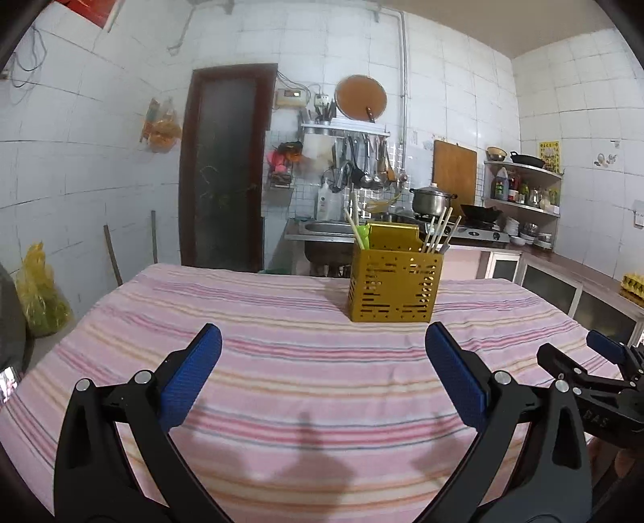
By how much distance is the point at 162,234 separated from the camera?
1634mm

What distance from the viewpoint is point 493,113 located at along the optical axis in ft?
5.14

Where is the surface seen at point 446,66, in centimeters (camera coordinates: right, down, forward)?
(105.9, -159.8, 143.7)

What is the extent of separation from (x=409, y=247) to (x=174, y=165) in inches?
69.06

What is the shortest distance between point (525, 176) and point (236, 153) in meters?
2.33

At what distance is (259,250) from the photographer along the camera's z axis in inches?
68.44

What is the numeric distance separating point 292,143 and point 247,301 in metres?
1.30

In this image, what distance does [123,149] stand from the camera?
107.2 centimetres

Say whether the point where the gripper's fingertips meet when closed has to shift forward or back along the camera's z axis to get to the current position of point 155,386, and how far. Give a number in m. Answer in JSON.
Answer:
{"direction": "back", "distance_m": 0.073}

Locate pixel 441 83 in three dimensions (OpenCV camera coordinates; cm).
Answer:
(97.3, -140.4, 148.2)

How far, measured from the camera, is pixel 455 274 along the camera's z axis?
1.33m

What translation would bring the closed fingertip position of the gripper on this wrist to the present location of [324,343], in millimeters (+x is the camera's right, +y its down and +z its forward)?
(5, 93, 217)

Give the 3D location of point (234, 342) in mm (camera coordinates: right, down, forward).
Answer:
(-125, 124, 324)

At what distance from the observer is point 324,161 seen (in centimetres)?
149.6

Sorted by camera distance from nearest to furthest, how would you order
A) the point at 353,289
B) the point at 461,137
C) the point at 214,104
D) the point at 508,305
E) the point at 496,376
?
1. the point at 496,376
2. the point at 353,289
3. the point at 508,305
4. the point at 214,104
5. the point at 461,137

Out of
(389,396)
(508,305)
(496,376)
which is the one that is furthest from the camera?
(508,305)

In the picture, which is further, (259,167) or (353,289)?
(259,167)

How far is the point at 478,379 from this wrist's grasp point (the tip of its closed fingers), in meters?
0.09

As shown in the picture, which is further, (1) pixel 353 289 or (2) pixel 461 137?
(2) pixel 461 137

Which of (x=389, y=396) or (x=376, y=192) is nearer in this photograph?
(x=389, y=396)

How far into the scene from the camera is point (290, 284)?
54.3cm

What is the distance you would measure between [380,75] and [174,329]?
196.0 centimetres

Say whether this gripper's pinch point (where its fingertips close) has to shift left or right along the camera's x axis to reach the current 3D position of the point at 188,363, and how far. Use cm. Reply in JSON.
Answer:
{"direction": "left", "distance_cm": 4.8}

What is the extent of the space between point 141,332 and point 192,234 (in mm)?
1557

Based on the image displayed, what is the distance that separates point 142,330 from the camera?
0.974 feet

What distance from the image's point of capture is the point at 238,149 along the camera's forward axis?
153.9 cm

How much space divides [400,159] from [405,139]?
0.15 metres
